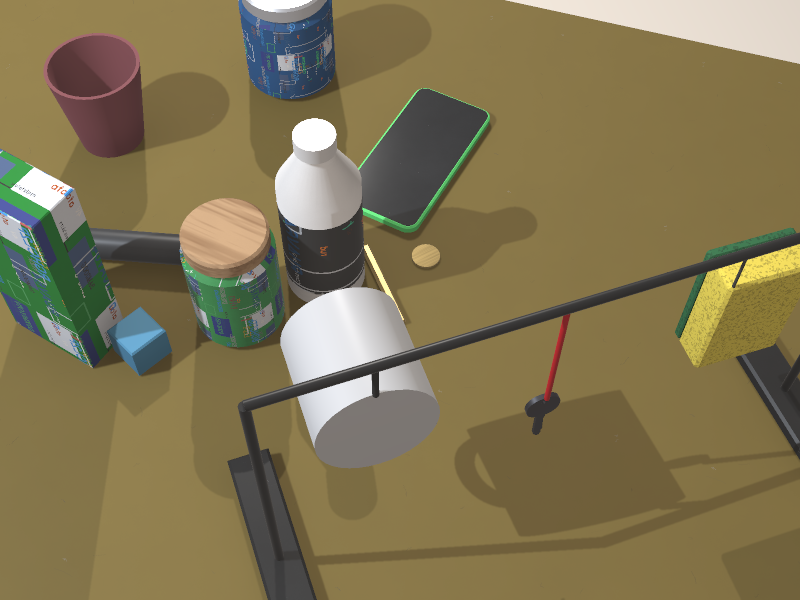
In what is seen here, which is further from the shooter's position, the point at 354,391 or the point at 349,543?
the point at 349,543

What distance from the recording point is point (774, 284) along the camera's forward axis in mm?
639

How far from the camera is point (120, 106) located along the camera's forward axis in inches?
34.53

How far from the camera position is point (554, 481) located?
29.91 inches

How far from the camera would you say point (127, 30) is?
1019 mm

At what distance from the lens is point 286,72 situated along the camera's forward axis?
935 mm

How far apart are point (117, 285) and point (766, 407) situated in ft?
1.655

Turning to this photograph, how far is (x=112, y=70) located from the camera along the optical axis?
3.025 feet

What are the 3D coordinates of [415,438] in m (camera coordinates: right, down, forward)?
(0.009, 0.081, 0.633)

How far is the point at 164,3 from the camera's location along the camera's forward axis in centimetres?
104.1

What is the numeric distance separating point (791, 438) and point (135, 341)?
18.80 inches

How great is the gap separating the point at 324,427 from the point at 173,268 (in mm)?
319

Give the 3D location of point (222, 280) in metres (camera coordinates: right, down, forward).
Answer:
(-0.123, -0.014, 0.748)

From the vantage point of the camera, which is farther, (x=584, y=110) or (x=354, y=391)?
(x=584, y=110)

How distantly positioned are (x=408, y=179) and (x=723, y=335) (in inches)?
12.89

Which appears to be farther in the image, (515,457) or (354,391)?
(515,457)

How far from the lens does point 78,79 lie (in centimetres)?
91.7
